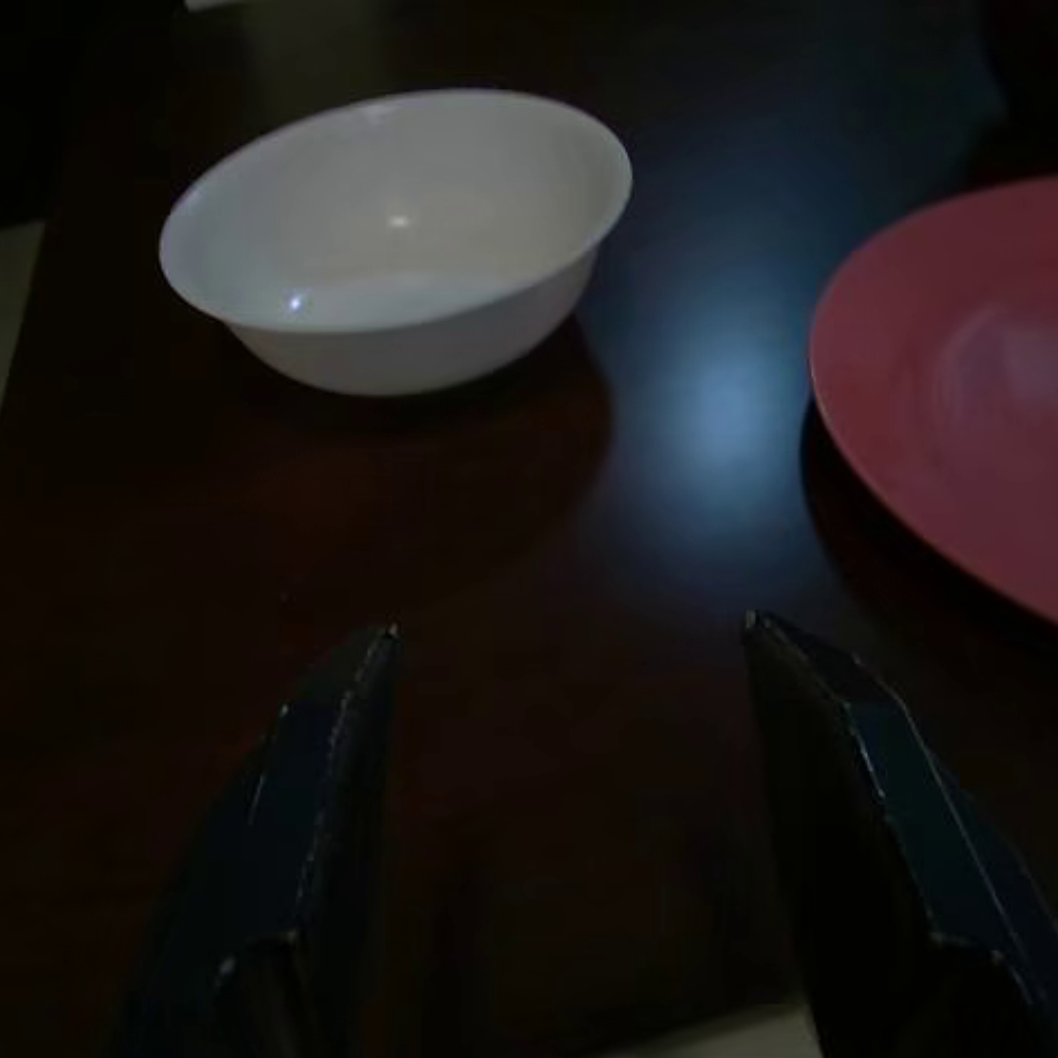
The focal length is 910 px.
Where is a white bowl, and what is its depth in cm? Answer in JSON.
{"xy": [391, 245], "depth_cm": 34.6}
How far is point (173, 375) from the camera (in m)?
0.327
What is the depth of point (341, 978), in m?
0.075
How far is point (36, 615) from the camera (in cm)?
26.0
